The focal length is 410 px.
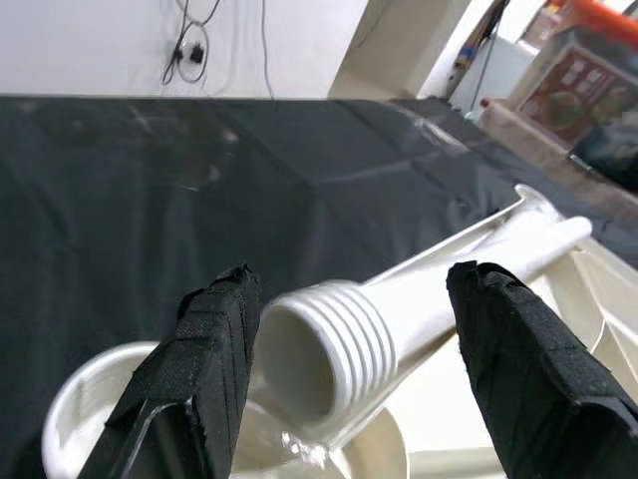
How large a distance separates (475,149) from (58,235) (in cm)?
60.9

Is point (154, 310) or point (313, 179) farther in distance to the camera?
point (313, 179)

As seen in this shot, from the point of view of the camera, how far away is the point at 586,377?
0.204 ft

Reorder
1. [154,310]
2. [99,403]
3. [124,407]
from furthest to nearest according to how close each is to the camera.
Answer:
1. [154,310]
2. [99,403]
3. [124,407]

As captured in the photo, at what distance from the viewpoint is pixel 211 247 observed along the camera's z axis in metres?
0.26

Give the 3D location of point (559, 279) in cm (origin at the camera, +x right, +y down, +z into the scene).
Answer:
(21.3, 4.3, 36.0)

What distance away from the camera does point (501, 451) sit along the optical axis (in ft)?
0.26

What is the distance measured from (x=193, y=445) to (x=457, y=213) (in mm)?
421

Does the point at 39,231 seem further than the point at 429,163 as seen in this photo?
No

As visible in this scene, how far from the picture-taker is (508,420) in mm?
74

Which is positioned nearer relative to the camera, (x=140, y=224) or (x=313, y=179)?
(x=140, y=224)

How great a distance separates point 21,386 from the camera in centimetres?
15.7

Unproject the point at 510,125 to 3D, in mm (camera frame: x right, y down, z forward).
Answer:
(512, -281, 1090)

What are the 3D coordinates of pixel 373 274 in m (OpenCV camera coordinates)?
(0.040, 0.032, 0.303)

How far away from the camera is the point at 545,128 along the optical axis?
3.470 feet

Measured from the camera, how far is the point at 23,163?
245 millimetres

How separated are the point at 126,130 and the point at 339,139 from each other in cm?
23.4

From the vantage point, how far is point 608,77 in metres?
0.96

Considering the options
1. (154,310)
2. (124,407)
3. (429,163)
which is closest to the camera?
(124,407)

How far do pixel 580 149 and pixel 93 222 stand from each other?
112.4 cm

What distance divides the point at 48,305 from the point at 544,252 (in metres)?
0.35

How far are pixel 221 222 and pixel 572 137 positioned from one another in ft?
3.44

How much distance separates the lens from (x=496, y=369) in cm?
7.9
